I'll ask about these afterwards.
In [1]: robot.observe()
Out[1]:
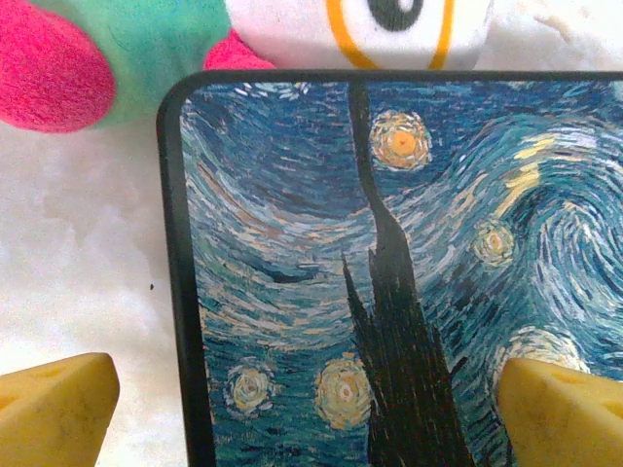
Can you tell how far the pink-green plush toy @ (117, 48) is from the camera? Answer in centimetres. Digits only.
11.4
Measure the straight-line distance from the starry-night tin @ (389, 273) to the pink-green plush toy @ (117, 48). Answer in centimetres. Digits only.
10.4
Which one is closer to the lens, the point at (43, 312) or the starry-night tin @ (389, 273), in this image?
starry-night tin @ (389, 273)
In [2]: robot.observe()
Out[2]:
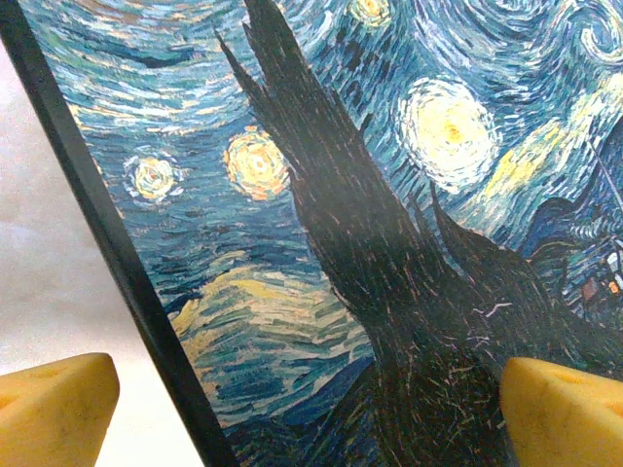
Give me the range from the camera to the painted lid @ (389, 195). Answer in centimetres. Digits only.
11.0
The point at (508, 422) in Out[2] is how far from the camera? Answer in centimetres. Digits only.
9.2
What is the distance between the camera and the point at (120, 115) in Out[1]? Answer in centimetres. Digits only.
12.8
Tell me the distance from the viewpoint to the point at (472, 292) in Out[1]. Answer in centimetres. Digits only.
10.1
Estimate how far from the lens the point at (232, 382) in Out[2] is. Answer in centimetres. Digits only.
9.8
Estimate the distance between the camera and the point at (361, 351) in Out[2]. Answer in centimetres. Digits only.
10.4
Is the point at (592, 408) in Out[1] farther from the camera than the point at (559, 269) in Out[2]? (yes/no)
No
